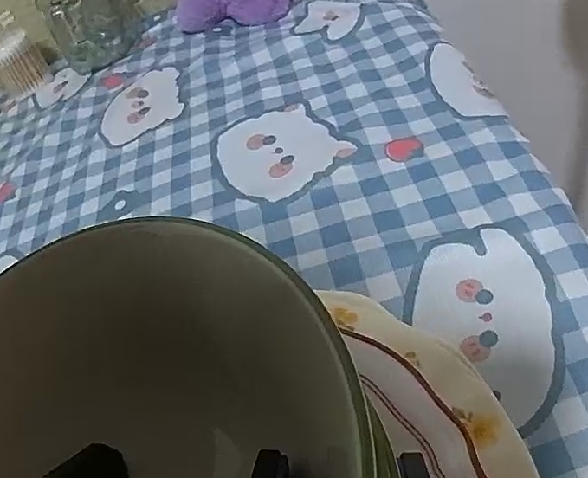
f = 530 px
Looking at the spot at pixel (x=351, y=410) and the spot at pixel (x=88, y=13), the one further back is the spot at pixel (x=88, y=13).
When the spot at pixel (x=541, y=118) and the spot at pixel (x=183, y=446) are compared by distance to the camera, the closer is the spot at pixel (x=183, y=446).
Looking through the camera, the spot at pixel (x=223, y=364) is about 5.0 inches away.
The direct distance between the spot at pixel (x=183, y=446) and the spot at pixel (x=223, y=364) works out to 1.1 inches.
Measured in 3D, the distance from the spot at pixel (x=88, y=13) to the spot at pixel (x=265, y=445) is 19.7 inches.
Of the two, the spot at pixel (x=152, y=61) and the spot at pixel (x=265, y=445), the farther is the spot at pixel (x=152, y=61).
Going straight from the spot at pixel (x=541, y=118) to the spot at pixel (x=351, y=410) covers 32.3 inches.
